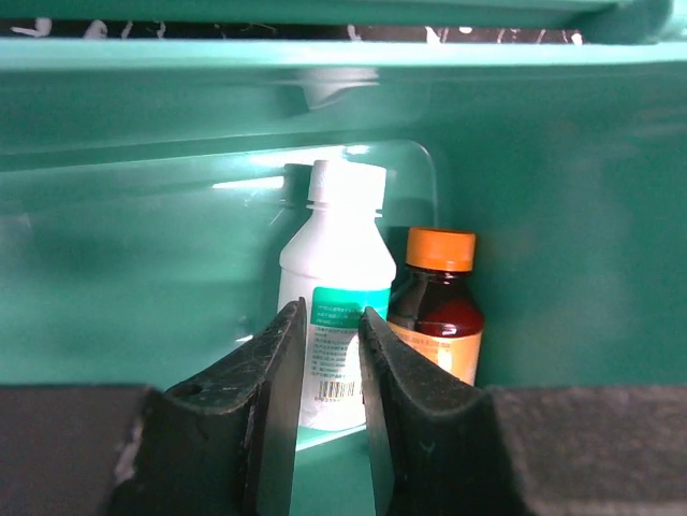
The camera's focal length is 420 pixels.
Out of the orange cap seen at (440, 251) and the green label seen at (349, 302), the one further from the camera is the orange cap.
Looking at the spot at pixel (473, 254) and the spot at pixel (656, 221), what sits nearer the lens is the spot at pixel (656, 221).
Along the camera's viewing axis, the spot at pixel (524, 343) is 167 millimeters out.
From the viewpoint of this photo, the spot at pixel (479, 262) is 184 millimeters away.
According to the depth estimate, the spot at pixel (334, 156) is 184 millimeters from the camera.
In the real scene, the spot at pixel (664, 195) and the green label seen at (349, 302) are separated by 95 millimeters, point to point.
